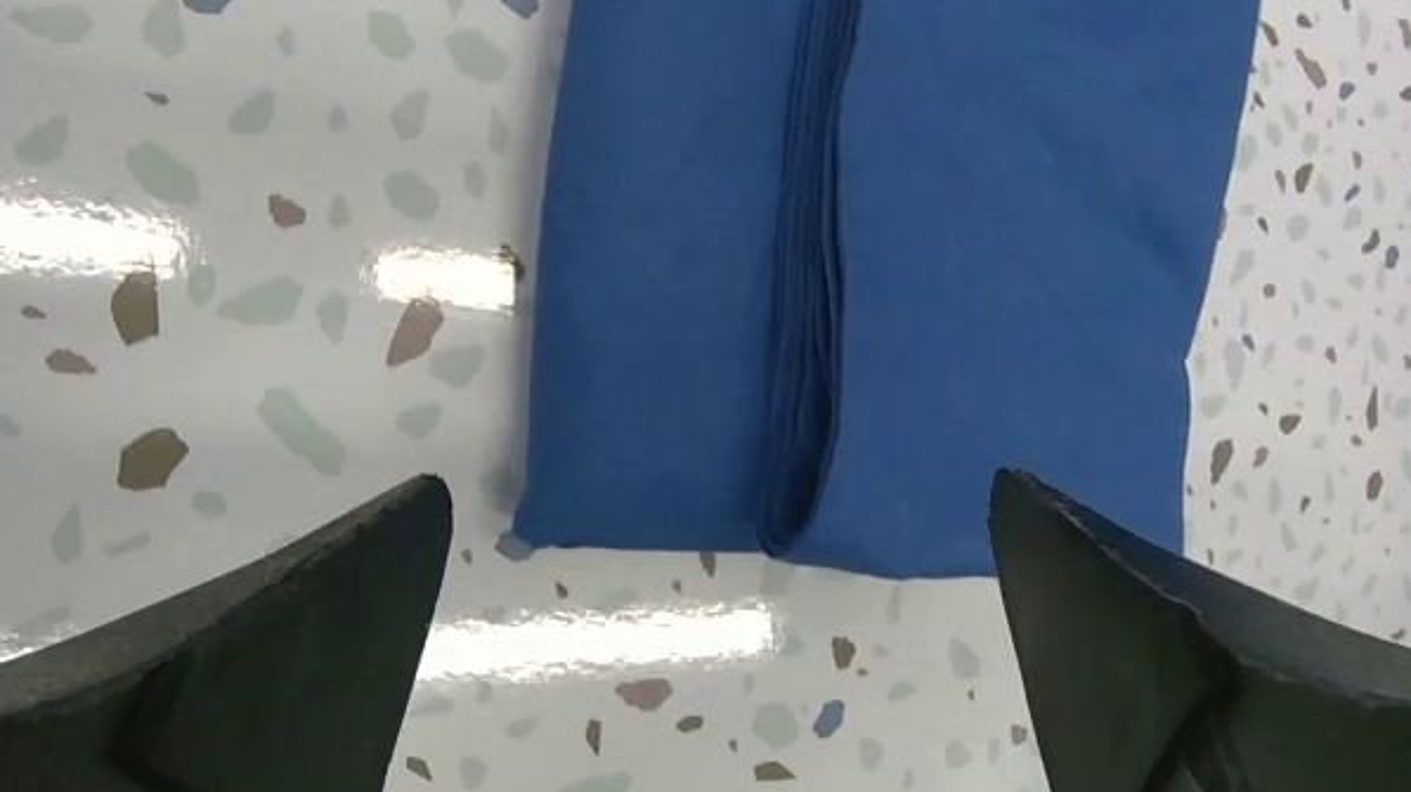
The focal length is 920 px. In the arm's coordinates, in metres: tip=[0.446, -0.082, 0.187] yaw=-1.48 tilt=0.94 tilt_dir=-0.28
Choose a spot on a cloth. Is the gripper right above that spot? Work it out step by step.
Cloth: pixel (911, 36)
Spot straight below the gripper: (506, 407)
Error right in the image ~ 0.135 m
Error up in the image ~ 0.132 m
Image right, in the arm's axes = (cos(yaw), sin(yaw)) = (cos(-1.48), sin(-1.48)) = (0.091, -0.996)
Image up, in the arm's axes = (-sin(yaw), cos(yaw)) = (0.996, 0.091)
Move = error right * image right + error up * image up = 0.135 * (0.091, -0.996) + 0.132 * (0.996, 0.091) = (0.144, -0.122) m
New position = tip + move = (0.446, -0.082) + (0.144, -0.122) = (0.590, -0.204) m
Length of the move = sqrt(0.144**2 + (-0.122)**2) = 0.189 m
Lined up (within 0.02 m)? 0.189 >= 0.02, so no
